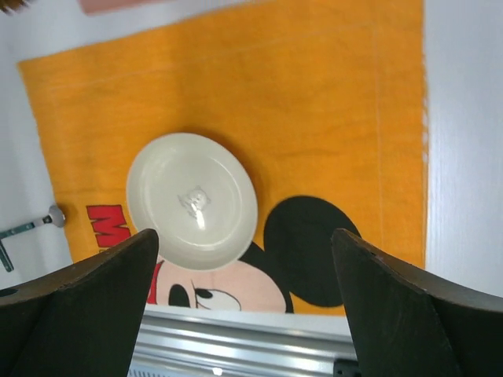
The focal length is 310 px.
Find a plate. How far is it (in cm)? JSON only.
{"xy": [191, 192], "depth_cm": 44.2}
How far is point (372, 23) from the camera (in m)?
0.328
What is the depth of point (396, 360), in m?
0.085
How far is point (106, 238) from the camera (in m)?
0.516
